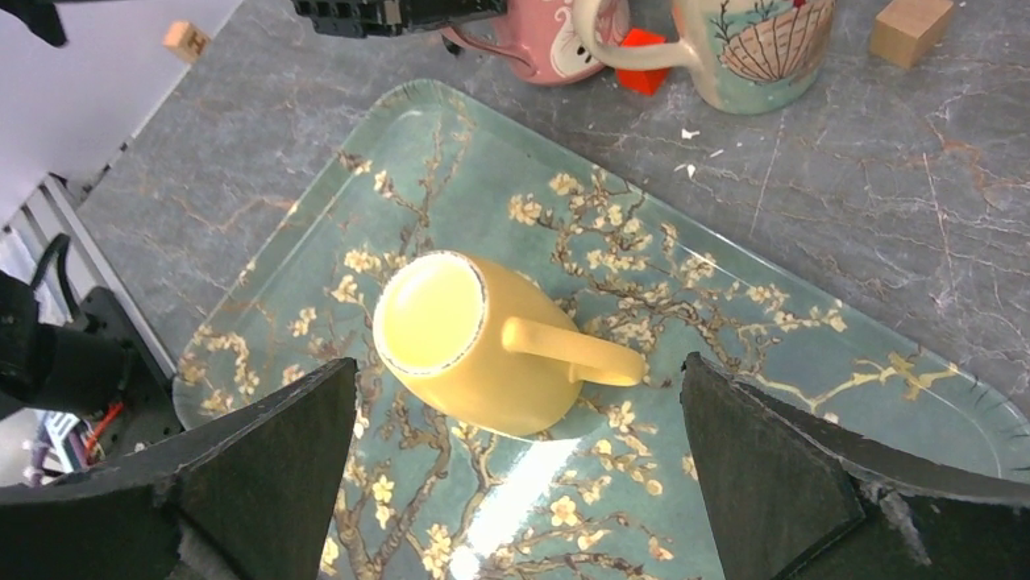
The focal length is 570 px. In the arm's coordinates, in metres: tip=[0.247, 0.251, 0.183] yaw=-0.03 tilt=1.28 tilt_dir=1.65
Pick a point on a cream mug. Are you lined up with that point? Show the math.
Cream mug: pixel (754, 29)
Spot straight below the gripper: (639, 446)
Offset right in the image ≈ 0.083 m
Offset up in the image ≈ 0.179 m
Image right, in the arm's axes = (cos(yaw), sin(yaw)) = (cos(-0.03), sin(-0.03)) = (1.000, -0.030)
Image up, in the arm's axes = (-sin(yaw), cos(yaw)) = (0.030, 1.000)
Move = offset right × image right + offset up × image up = 0.083 × (1.000, -0.030) + 0.179 × (0.030, 1.000) = (0.088, 0.177) m
Target = tip + move = (0.247, 0.251) + (0.088, 0.177) = (0.335, 0.428) m
Length of the move = √(0.088² + 0.177²) = 0.198 m
Lined up (within 0.02 m)? 0.198 ≥ 0.02, so no
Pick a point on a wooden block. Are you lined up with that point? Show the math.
Wooden block: pixel (912, 23)
Spot straight below the gripper: (639, 446)
Offset right in the image ≈ 0.162 m
Offset up in the image ≈ 0.202 m
Image right, in the arm's axes = (cos(yaw), sin(yaw)) = (cos(-0.03), sin(-0.03)) = (1.000, -0.030)
Image up, in the arm's axes = (-sin(yaw), cos(yaw)) = (0.030, 1.000)
Move = offset right × image right + offset up × image up = 0.162 × (1.000, -0.030) + 0.202 × (0.030, 1.000) = (0.168, 0.197) m
Target = tip + move = (0.247, 0.251) + (0.168, 0.197) = (0.415, 0.448) m
Length of the move = √(0.168² + 0.197²) = 0.259 m
Lined up (within 0.02 m)? 0.259 ≥ 0.02, so no
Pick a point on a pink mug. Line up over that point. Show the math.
Pink mug: pixel (540, 46)
Spot straight below the gripper: (639, 446)
Offset right in the image ≈ -0.028 m
Offset up in the image ≈ 0.219 m
Image right, in the arm's axes = (cos(yaw), sin(yaw)) = (cos(-0.03), sin(-0.03)) = (1.000, -0.030)
Image up, in the arm's axes = (-sin(yaw), cos(yaw)) = (0.030, 1.000)
Move = offset right × image right + offset up × image up = -0.028 × (1.000, -0.030) + 0.219 × (0.030, 1.000) = (-0.021, 0.220) m
Target = tip + move = (0.247, 0.251) + (-0.021, 0.220) = (0.226, 0.471) m
Length of the move = √((-0.021)² + 0.220²) = 0.221 m
Lined up before the move (within 0.02 m)? 0.221 ≥ 0.02, so no
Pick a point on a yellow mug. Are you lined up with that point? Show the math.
Yellow mug: pixel (486, 349)
Spot straight below the gripper: (639, 446)
Offset right in the image ≈ -0.042 m
Offset up in the image ≈ 0.030 m
Image right, in the arm's axes = (cos(yaw), sin(yaw)) = (cos(-0.03), sin(-0.03)) = (1.000, -0.030)
Image up, in the arm's axes = (-sin(yaw), cos(yaw)) = (0.030, 1.000)
Move = offset right × image right + offset up × image up = -0.042 × (1.000, -0.030) + 0.030 × (0.030, 1.000) = (-0.041, 0.031) m
Target = tip + move = (0.247, 0.251) + (-0.041, 0.031) = (0.206, 0.282) m
Length of the move = √((-0.041)² + 0.031²) = 0.051 m
Lined up (within 0.02 m)? 0.051 ≥ 0.02, so no
